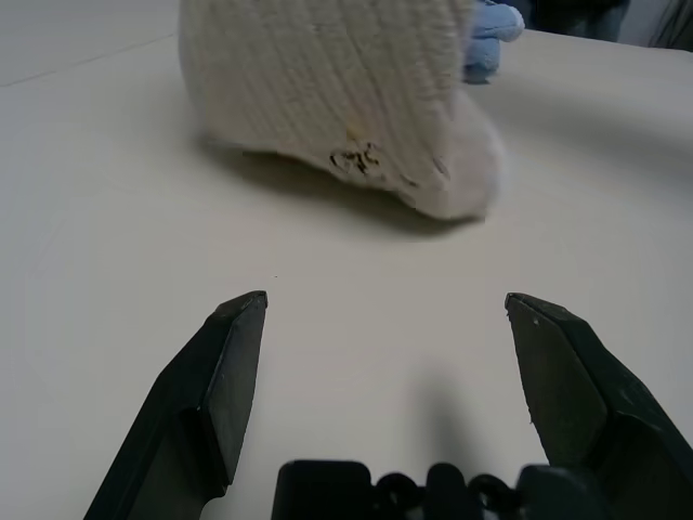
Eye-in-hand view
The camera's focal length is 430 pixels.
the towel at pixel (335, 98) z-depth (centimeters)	20.7
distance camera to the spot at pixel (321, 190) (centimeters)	25.9
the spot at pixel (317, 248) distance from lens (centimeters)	21.6
